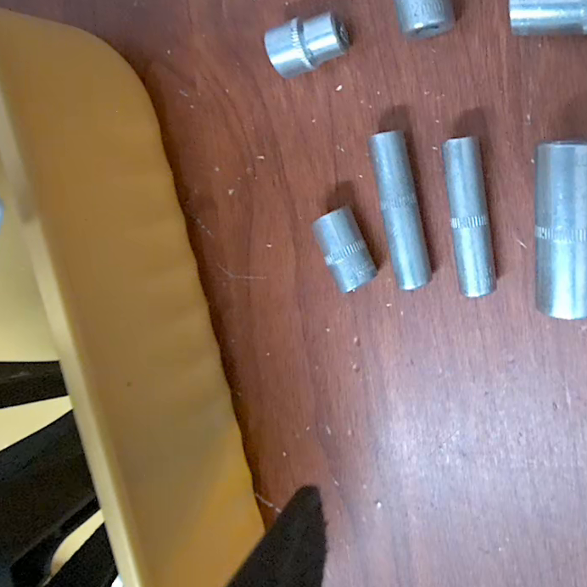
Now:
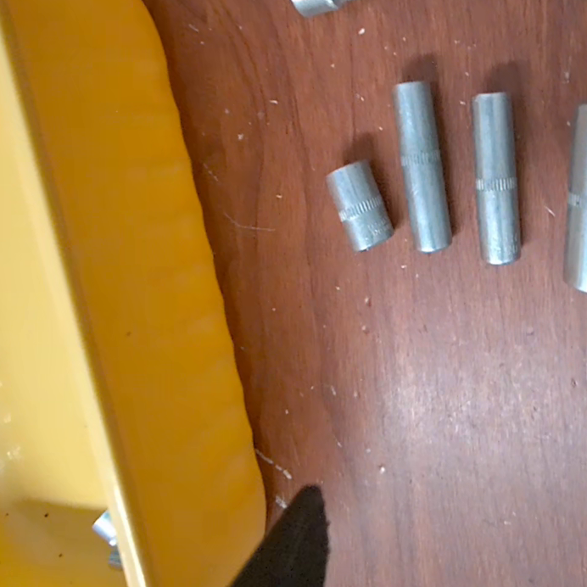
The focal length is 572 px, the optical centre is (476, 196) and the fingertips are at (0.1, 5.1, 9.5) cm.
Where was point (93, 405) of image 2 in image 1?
[99, 450]
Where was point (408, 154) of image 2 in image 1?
[387, 199]
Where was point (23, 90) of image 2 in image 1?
[29, 163]
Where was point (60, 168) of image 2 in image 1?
[63, 232]
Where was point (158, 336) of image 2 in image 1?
[157, 386]
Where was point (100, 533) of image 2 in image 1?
out of view
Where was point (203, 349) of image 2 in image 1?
[200, 393]
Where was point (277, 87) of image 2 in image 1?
[263, 144]
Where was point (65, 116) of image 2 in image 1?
[67, 184]
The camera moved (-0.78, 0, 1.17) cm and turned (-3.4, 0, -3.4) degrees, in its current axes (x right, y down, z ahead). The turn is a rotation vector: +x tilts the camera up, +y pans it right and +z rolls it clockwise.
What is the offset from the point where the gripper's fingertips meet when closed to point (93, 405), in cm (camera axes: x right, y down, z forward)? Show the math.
Same point in image 1: (99, 450)
Lens distortion: small, but non-square pixels can throw off triangulation
Depth ≈ 14.1 cm
Right of the camera ≈ -9.4 cm
Down from the camera ≈ 4.8 cm
Offset = (right, down, depth) - fingertips = (-9.4, 4.8, 14.1) - (0.1, 5.1, 9.5) = (-9.5, -0.3, 4.6) cm
Between the fingers? no
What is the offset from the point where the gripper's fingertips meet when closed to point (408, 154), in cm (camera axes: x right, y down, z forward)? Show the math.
Same point in image 1: (387, 199)
Lens distortion: small
With the camera's turn undone = (387, 199) rotated by (3.4, 0, 3.4) degrees = (388, 160)
Parallax in x = 388 - 408 = -20 px
Pixels from centre = 388 - 476 = -88 px
Depth = (focal length × move right - pixels from centre × move ahead) / parallax = (572 × (-0.78) - (-88) × 1.17) / (-20) = (-446.16 - (-102.96)) / (-20) = -343.2 / (-20) = 17.2 cm
Right of the camera = (x - centre x) × depth / focal length = (408 - 476) × 17.2 / 572 = -2.0 cm
Down from the camera = (y - centre y) × depth / focal length = (154 - 196) × 17.2 / 572 = -1.3 cm
Offset = (right, down, depth) - fingertips = (-2.0, -1.3, 17.2) - (0.1, 5.1, 9.5) = (-2.1, -6.4, 7.7) cm
Between the fingers? no
